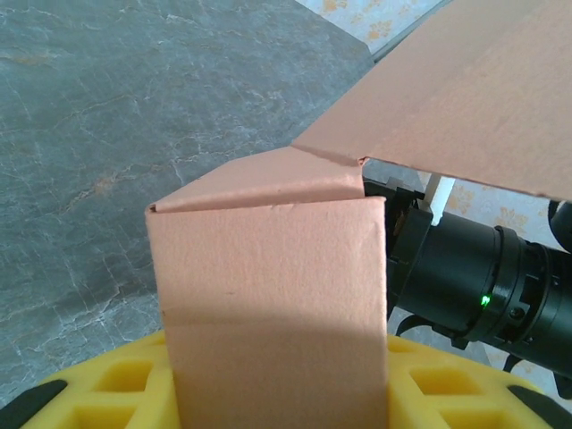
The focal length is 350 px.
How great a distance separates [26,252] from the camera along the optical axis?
0.20 metres

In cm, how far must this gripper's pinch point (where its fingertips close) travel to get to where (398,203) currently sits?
10.6

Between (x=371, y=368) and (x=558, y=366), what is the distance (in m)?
0.15

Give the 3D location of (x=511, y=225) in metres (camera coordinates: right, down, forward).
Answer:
(0.384, 0.017, 0.581)

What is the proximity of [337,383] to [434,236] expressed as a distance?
12.1cm

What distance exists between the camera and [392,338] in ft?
0.26

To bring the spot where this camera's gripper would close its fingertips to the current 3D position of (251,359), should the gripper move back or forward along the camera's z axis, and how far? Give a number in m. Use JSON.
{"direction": "back", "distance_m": 0.032}

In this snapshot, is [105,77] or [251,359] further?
[105,77]

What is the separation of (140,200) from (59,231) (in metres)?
0.06

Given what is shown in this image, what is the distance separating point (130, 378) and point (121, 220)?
0.659 ft

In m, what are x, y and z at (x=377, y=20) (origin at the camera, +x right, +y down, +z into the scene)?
(0.183, -0.372, 0.664)

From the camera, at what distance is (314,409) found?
0.208 feet

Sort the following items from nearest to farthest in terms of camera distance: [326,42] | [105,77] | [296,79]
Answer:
[105,77]
[296,79]
[326,42]

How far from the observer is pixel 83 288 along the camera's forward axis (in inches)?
8.48

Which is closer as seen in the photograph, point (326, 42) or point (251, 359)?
point (251, 359)

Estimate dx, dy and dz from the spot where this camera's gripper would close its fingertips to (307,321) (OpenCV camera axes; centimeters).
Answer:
(0.3, -1.6, -3.3)

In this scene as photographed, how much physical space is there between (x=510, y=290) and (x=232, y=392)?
144 mm

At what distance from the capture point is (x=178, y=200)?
0.06 metres

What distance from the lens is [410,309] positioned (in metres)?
0.17

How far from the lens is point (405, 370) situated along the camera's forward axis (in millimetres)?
68

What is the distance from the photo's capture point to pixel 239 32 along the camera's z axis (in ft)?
1.40

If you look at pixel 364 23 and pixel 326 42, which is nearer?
pixel 326 42

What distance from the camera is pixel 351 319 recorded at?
0.197 ft

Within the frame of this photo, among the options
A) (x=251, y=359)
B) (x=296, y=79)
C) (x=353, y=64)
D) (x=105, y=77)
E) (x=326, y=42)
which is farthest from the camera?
(x=353, y=64)

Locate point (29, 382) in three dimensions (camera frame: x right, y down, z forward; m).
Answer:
(-0.132, 0.087, 0.183)

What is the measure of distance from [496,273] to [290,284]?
0.14 meters

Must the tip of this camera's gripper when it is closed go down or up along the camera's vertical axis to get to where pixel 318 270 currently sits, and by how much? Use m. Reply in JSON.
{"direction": "up", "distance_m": 0.025}
